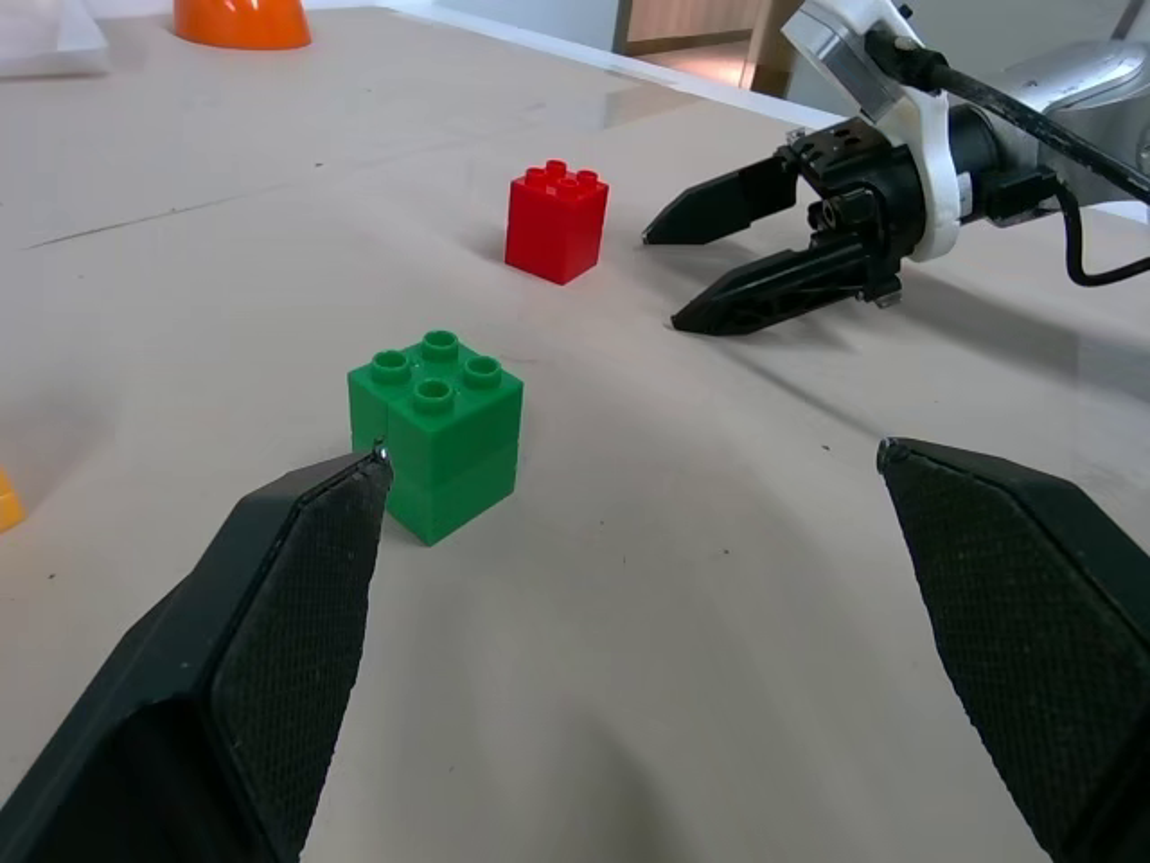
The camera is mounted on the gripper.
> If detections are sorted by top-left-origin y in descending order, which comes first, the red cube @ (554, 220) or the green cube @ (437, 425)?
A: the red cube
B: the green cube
B
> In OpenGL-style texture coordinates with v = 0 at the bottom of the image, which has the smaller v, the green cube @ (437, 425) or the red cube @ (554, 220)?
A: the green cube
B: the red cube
A
